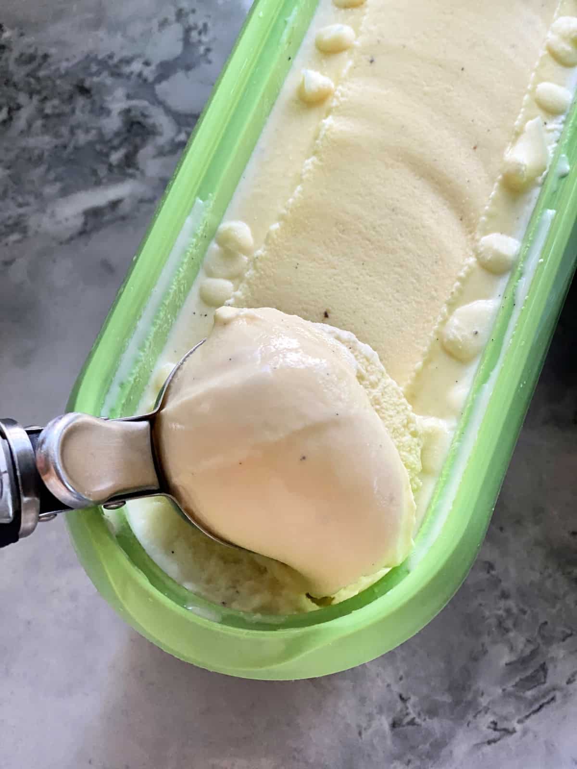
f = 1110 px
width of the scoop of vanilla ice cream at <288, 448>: 7 cm
